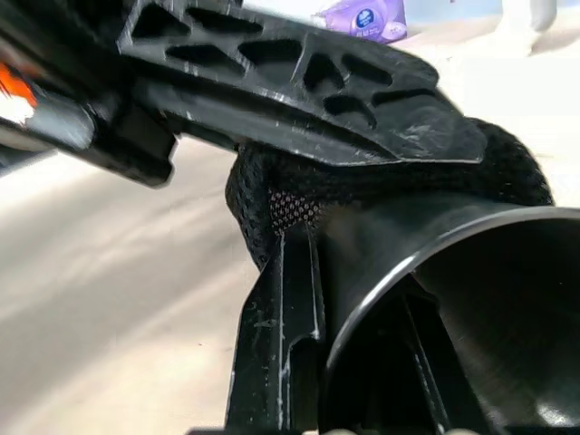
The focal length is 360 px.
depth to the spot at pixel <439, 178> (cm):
6.8
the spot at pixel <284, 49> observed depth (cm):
7.2
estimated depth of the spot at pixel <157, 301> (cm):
17.4
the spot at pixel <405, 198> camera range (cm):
6.8
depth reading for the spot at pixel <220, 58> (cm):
7.0
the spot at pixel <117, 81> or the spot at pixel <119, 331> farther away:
spot at pixel <119, 331>
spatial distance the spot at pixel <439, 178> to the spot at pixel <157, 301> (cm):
14.8
